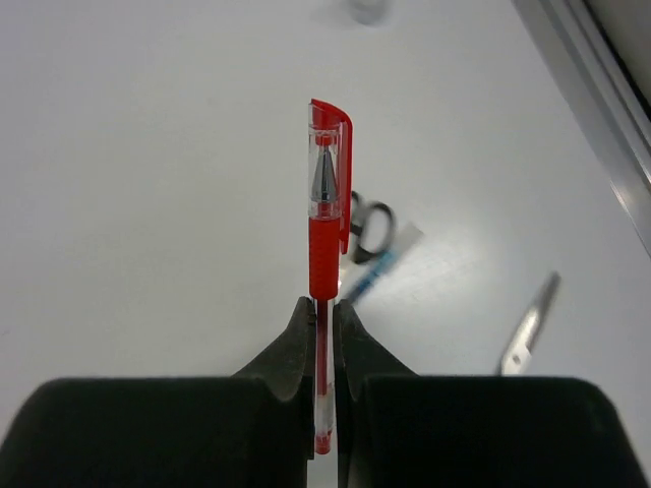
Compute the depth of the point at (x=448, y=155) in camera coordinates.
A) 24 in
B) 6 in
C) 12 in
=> C) 12 in
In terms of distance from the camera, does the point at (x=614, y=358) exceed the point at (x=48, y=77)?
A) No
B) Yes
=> A) No
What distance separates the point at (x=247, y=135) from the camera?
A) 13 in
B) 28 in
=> A) 13 in
